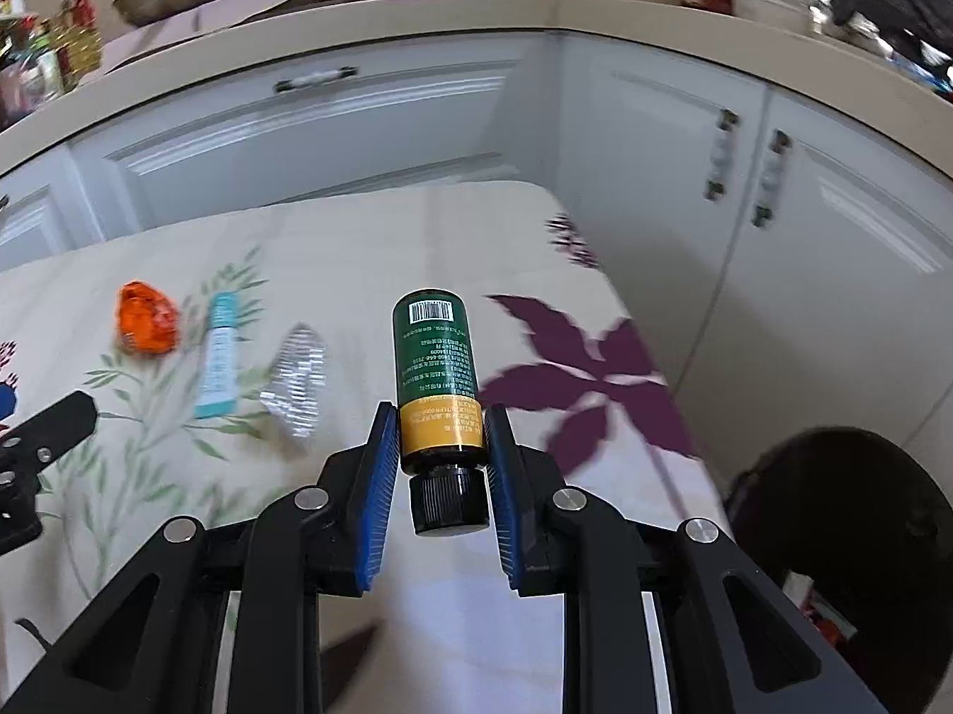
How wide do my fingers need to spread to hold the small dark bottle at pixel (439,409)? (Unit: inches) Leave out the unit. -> 0.8
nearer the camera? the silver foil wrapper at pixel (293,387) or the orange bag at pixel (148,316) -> silver foil wrapper
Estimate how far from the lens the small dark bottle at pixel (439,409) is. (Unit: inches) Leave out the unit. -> 4.3
